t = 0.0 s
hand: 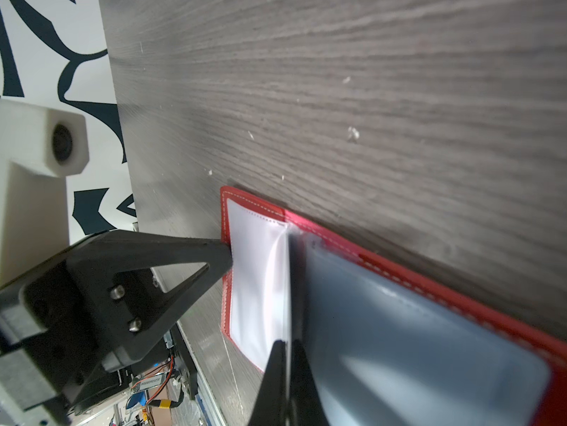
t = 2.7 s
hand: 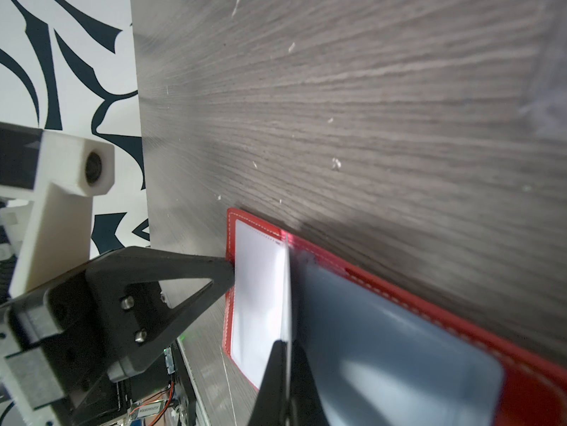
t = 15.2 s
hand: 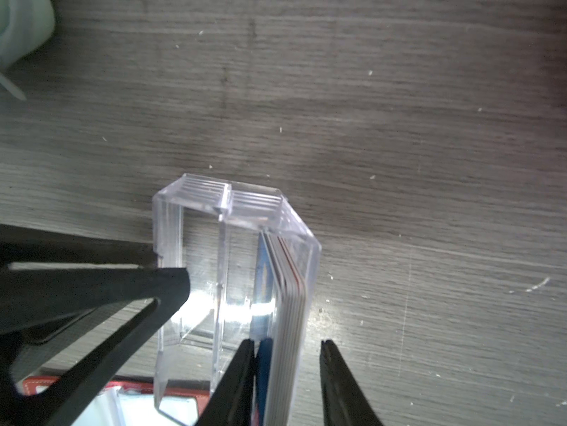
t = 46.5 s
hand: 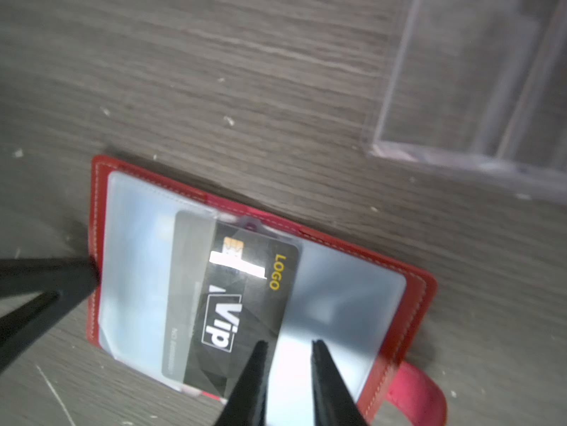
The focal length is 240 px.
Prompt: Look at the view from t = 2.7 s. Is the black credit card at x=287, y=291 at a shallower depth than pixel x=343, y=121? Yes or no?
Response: No.

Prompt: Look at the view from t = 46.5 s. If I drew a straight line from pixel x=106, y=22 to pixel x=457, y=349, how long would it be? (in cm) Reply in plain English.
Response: Somewhere around 19.6 cm.

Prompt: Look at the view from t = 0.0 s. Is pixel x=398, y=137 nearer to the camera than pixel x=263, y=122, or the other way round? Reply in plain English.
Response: It's pixel x=398, y=137.

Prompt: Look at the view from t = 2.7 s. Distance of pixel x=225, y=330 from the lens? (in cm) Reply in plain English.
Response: I'd say 17.8 cm.

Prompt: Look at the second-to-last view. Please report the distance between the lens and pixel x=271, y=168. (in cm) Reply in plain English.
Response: Looks like 13.1 cm.

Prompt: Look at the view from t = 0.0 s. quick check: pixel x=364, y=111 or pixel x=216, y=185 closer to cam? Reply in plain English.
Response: Pixel x=364, y=111 is closer to the camera.

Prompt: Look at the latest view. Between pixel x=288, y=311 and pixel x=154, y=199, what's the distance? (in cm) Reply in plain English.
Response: Around 7.2 cm, point to point.

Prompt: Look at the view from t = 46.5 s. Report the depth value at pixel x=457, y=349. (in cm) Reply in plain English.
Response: About 9.7 cm from the camera.

